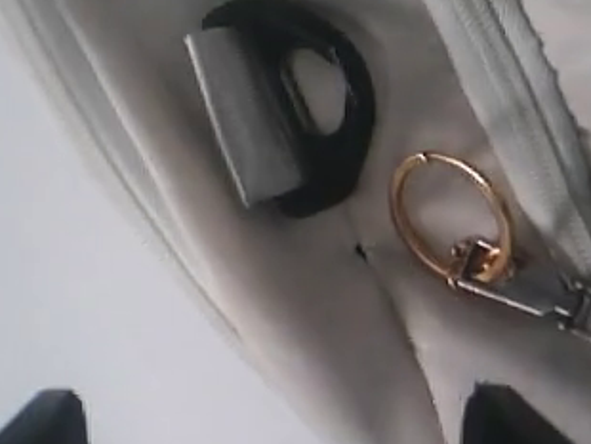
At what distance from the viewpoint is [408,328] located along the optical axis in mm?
195

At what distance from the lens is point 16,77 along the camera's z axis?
37.7 cm

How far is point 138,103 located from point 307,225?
0.047 m

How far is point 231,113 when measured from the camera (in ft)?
0.615

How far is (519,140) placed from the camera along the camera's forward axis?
16.7 cm

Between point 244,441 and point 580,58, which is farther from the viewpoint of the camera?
point 244,441

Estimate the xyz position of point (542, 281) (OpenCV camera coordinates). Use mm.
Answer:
(46, 11, 179)

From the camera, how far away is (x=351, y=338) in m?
0.191

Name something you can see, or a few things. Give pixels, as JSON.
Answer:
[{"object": "gold zipper ring", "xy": [454, 212]}, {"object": "black D-ring", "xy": [283, 107]}]

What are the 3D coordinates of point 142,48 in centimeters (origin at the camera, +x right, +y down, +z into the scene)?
(-3.0, -3.4, 18.0)

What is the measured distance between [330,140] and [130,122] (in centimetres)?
4.3

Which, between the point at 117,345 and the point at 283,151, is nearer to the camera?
the point at 283,151

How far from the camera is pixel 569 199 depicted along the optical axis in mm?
162

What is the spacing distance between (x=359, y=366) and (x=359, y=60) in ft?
0.202

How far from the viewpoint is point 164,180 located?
7.00 inches

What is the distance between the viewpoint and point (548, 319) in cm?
18.3
